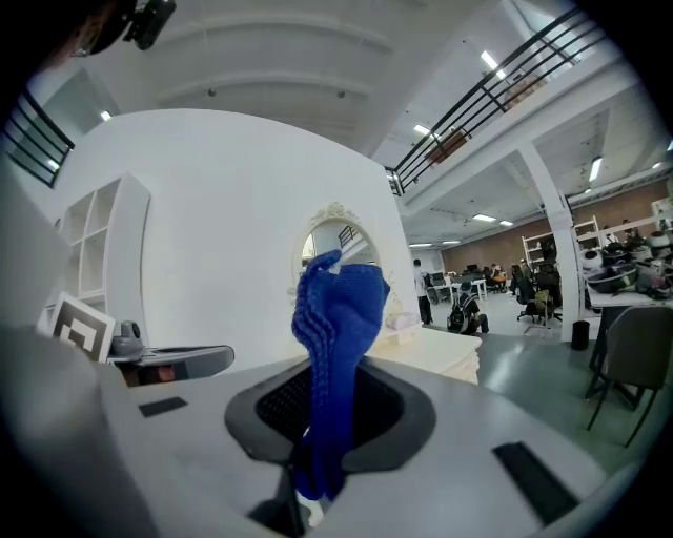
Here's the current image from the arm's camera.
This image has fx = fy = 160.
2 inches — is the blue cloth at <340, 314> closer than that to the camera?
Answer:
no
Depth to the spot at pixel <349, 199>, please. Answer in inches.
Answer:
37.1 inches
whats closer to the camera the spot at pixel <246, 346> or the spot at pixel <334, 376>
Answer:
the spot at pixel <334, 376>
